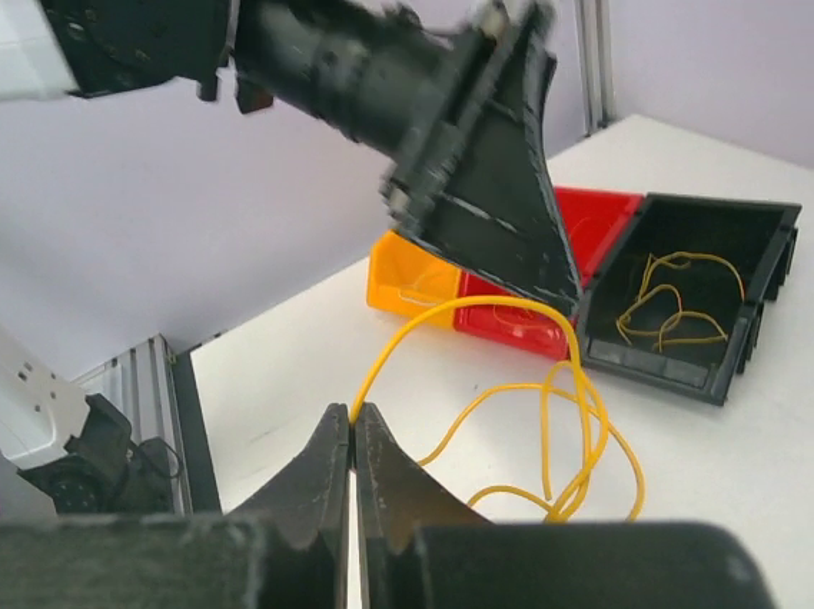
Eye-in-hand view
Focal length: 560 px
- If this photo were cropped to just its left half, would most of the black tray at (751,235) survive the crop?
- no
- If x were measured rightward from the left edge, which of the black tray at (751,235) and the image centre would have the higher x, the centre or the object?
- the object
